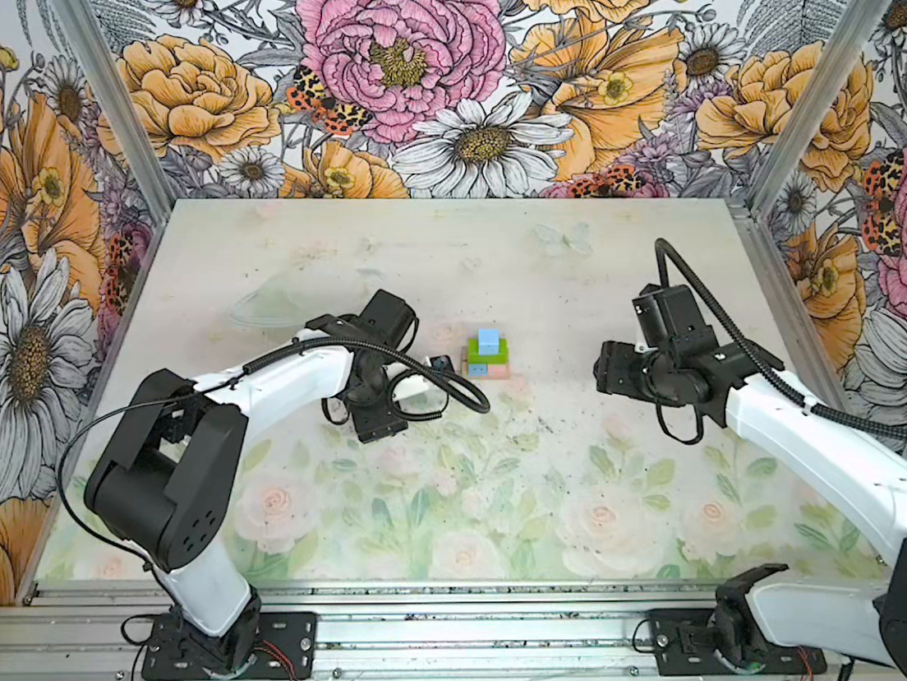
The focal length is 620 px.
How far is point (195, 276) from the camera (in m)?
1.12
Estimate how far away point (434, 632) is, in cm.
78.8
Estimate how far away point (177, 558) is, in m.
0.47
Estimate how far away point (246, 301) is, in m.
1.09
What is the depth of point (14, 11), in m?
0.83
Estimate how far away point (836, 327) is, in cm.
105.5
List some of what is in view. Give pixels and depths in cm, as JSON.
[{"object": "green wood block", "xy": [473, 355], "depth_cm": 94.9}, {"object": "aluminium rail frame", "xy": [426, 636], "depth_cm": 77.9}]
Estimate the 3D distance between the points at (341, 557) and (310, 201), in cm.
67.7
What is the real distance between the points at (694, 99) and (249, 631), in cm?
103.7
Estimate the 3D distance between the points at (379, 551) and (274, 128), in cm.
72.6
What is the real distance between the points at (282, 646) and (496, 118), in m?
0.86
